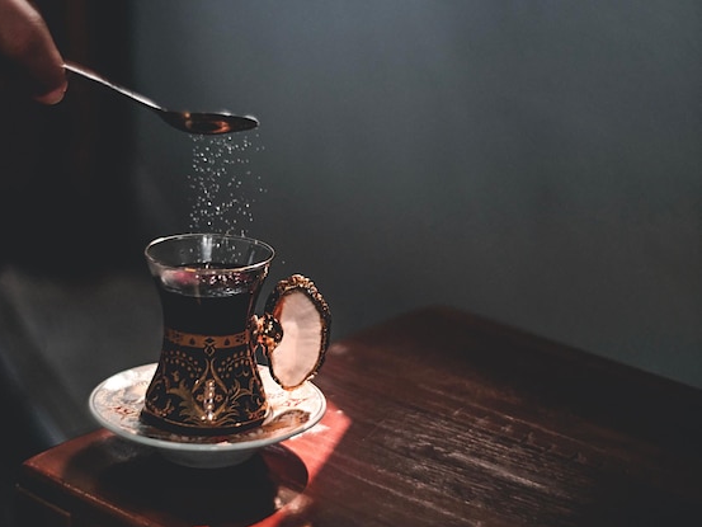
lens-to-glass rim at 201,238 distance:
0.70 m
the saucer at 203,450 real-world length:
0.10 m
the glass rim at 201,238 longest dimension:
0.06 m
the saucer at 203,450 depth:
0.63 m
